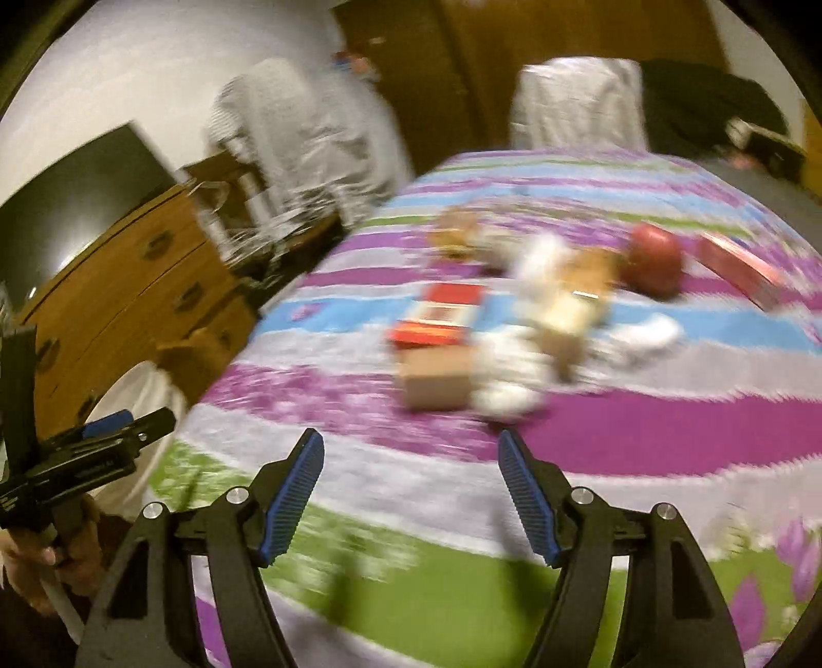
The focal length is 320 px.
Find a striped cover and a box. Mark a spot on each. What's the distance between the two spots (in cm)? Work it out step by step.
Striped cover: pixel (398, 569), depth ≈ 12.5 cm
Box: pixel (432, 376), depth ≈ 18.8 cm
Gap across the image ≈ 9.1 cm
Depth gap = 18.8 - 12.5 = 6.3 cm
Distance = sqrt(gap across the image^2 + depth gap^2) = sqrt(9.1^2 + 6.3^2) = 11.1 cm
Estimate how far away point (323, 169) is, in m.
1.151
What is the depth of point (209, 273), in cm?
78.2
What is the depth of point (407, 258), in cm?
40.2
